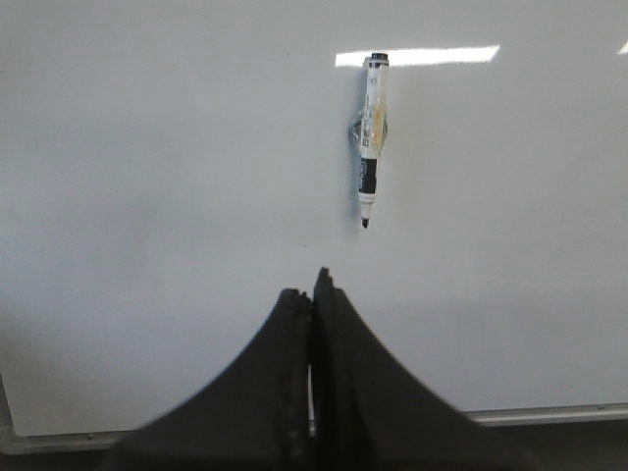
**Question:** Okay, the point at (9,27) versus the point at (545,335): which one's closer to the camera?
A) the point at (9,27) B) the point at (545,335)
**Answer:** A)

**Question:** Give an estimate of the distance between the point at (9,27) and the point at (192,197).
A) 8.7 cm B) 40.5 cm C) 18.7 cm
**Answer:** C)

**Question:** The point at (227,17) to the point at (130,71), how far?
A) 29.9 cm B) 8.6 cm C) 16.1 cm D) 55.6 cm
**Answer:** B)

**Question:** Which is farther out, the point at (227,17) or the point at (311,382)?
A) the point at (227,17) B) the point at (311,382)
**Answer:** A)

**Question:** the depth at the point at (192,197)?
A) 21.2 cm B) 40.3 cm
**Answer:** B)

